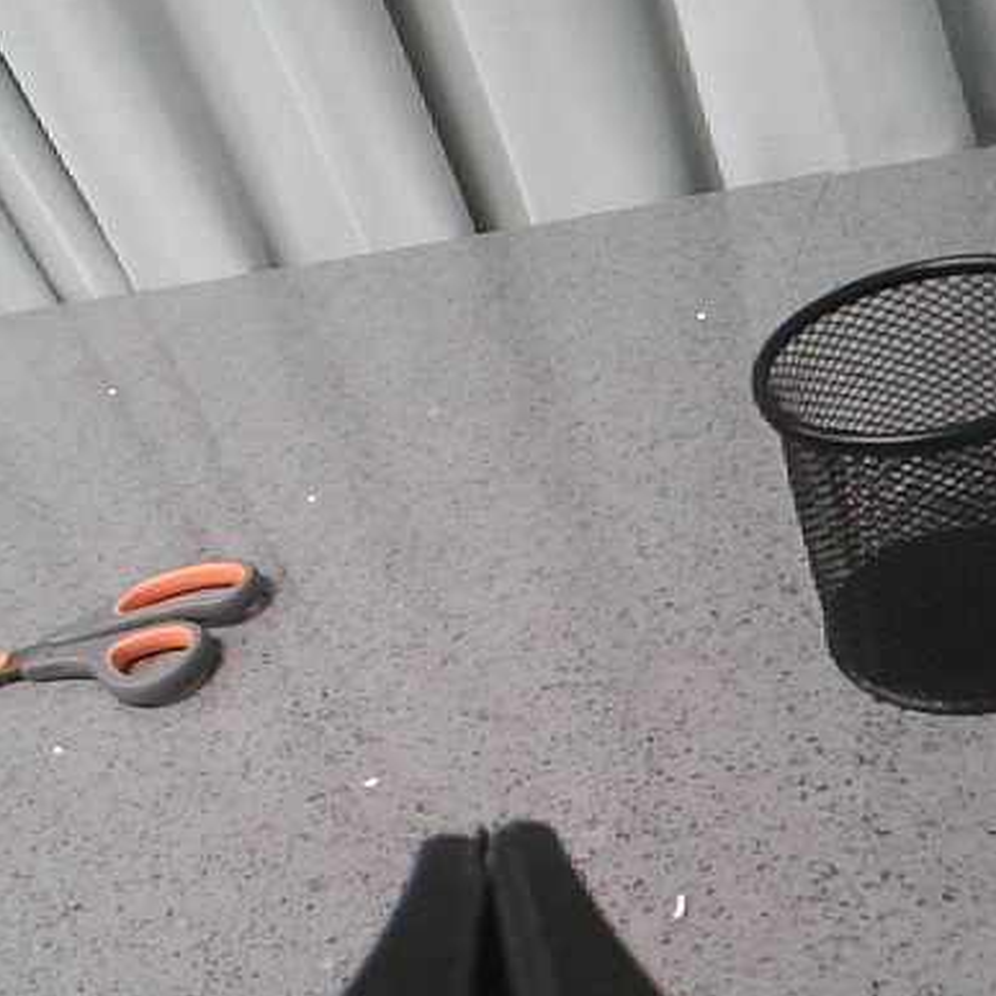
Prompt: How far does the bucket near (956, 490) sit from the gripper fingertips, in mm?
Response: 221

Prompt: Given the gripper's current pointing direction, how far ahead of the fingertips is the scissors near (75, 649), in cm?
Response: 38.5

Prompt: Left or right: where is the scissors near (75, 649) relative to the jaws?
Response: left

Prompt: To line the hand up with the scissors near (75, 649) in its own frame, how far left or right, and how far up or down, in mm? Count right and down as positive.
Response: -171, 141

